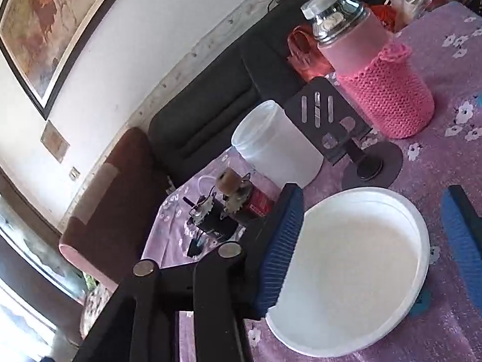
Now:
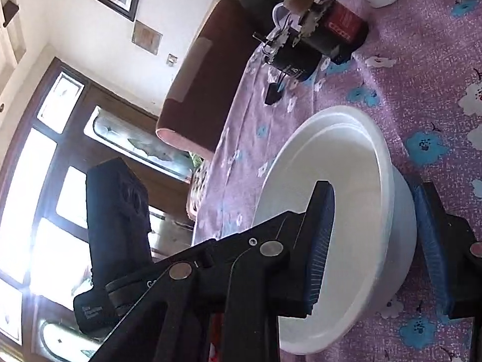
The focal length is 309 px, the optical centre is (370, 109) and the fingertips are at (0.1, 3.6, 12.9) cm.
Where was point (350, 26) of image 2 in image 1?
[265, 208]
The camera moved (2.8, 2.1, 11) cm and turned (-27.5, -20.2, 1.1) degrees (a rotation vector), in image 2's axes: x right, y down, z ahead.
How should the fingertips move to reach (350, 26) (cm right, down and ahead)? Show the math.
Same point in image 1: (265, 208)
Lens distortion: too large to triangulate
Depth by eye ~ 31.6 cm
Right of the camera ~ -2.1 cm
Down from the camera ~ -8.7 cm
From the fingertips = (right, down, depth) - fingertips = (-2.1, -8.7, 31.6) - (0.1, 3.6, 12.9) = (-2.2, -12.3, 18.7) cm
If I closed now, would that point be between the fingertips? no
